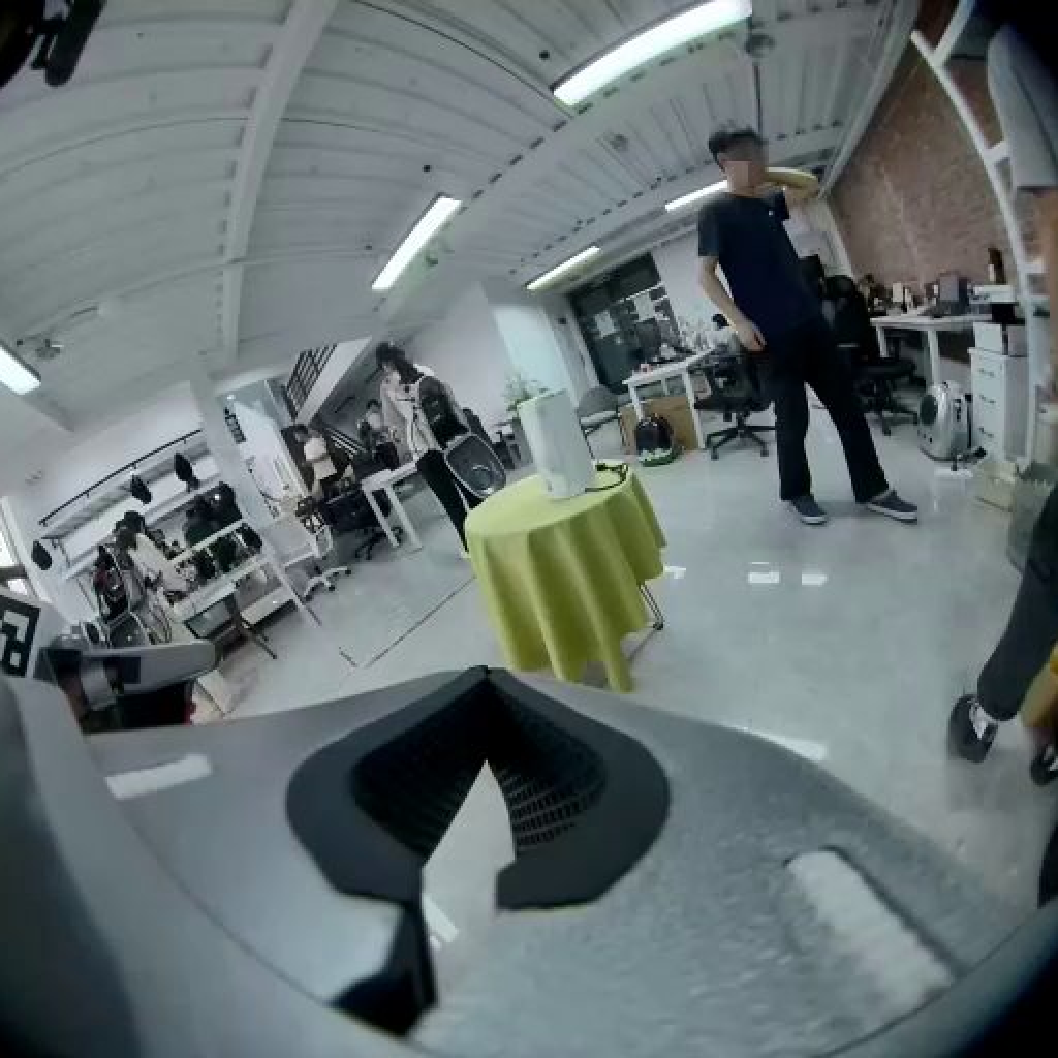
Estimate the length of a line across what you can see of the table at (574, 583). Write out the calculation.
Real size ≈ 46.4 cm
Edge pixels: (484, 597), (662, 571)
Apparent size = sqrt((662 - 484)^2 + (597 - 571)^2) = 180 px
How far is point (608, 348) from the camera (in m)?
4.791
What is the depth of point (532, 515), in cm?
74.1
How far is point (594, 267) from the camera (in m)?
4.069
